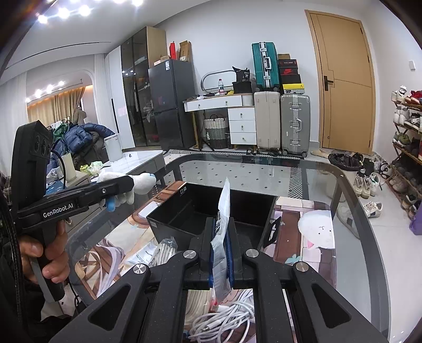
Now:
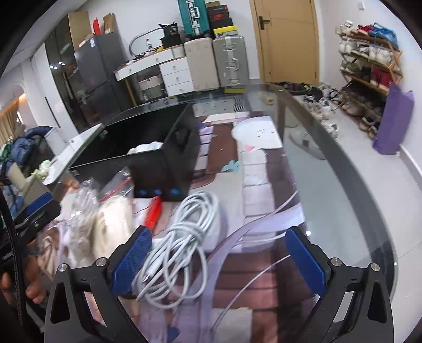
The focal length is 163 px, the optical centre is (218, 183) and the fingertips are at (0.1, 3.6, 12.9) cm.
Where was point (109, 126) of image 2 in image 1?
[189, 183]
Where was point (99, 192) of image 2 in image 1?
[176, 251]
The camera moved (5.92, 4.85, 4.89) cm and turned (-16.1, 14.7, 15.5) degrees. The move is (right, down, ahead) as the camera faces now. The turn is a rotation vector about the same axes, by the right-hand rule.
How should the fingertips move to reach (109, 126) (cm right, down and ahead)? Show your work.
In image 1: (189, 183)
Lens distortion: too large to triangulate
Depth by eye ~ 23.4 cm
Right of the camera ~ -20.1 cm
Down from the camera ~ -10.4 cm
From the fingertips = (right, down, depth) - fingertips = (-20.1, -10.4, 23.4) - (0.1, 3.6, 12.9) = (-20.2, -14.0, 10.5) cm
Between the fingers? no
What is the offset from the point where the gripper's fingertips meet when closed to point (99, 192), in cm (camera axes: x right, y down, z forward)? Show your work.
In image 1: (176, 251)
Lens distortion: too large to triangulate
Depth by eye ~ 16.1 cm
Right of the camera ~ -14.9 cm
Down from the camera ~ 1.1 cm
From the fingertips = (right, down, depth) - fingertips = (-14.9, 1.1, 16.1) - (0.1, 3.6, 12.9) = (-15.0, -2.5, 3.2) cm
Between the fingers? no
